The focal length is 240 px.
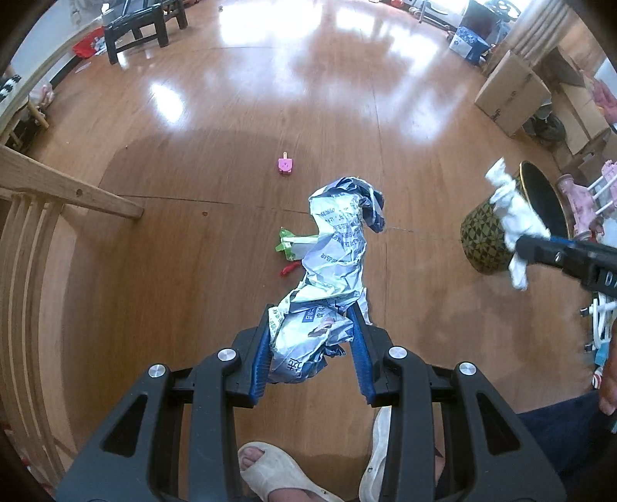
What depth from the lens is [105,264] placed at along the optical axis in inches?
16.21

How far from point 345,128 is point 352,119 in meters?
0.055

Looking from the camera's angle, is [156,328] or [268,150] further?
[268,150]

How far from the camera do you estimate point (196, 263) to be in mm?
448

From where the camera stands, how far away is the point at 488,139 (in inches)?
29.25

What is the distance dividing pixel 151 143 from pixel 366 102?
68.6cm

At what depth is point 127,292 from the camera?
1.328 ft

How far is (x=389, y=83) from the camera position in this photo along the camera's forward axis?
735 mm

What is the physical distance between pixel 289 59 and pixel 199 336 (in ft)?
3.180

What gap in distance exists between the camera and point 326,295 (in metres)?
0.109

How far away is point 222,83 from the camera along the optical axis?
625mm

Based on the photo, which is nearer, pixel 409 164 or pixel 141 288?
pixel 141 288

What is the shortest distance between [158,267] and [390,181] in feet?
1.928

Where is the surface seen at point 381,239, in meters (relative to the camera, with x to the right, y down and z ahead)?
(0.162, -0.021, 0.516)

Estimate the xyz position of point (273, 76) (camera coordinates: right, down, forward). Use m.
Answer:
(-0.123, -0.599, 0.659)

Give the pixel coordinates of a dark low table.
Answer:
(135, 27)

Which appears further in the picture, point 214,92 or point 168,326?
point 214,92

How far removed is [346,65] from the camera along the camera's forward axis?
743mm
